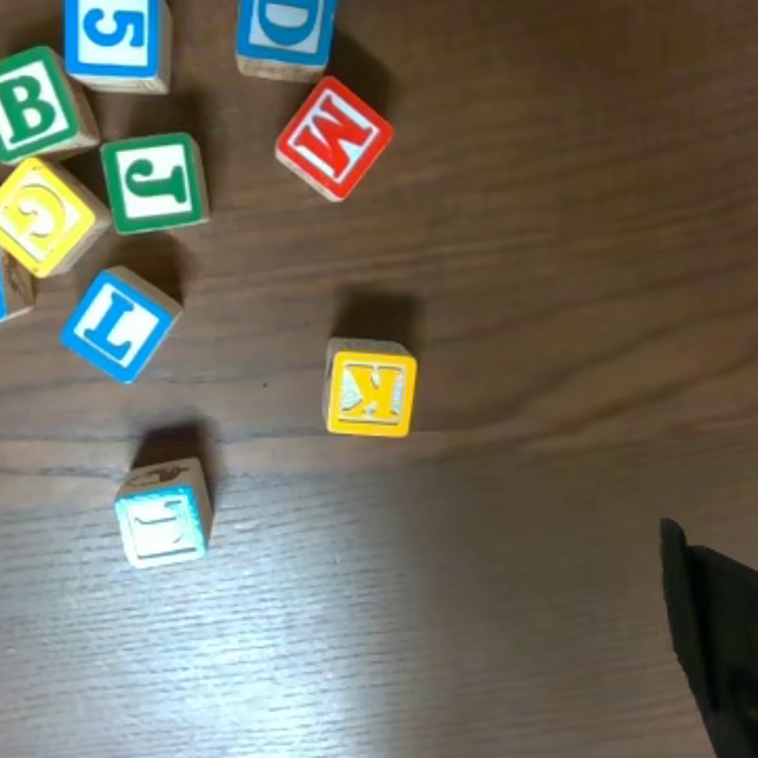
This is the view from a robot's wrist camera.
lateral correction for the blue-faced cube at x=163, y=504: left
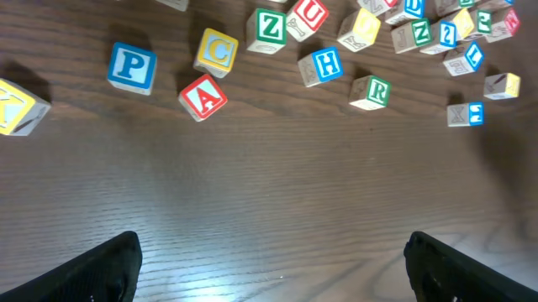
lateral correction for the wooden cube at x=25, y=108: left
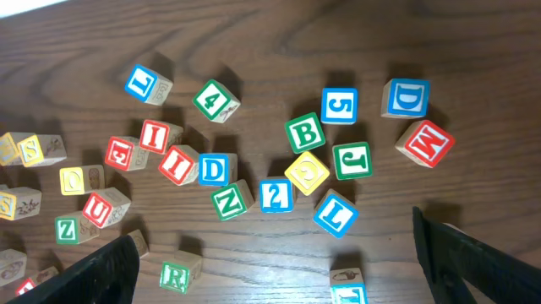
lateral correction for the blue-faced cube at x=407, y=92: right
